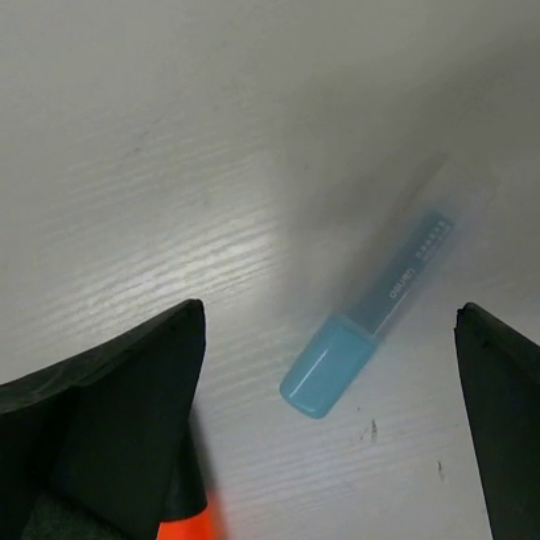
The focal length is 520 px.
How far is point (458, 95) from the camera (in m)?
0.203
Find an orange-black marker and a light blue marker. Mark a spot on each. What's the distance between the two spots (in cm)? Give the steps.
Orange-black marker: pixel (185, 535), depth ≈ 22.8 cm
Light blue marker: pixel (353, 333), depth ≈ 20.8 cm
Gap across the image ≈ 12.0 cm
Depth gap = 22.8 − 20.8 = 2.0 cm
Total distance = √(gap across the image² + depth gap²) = √(12.0² + 2.0²) = 12.2 cm
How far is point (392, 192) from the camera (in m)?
0.211
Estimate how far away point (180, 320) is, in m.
0.130
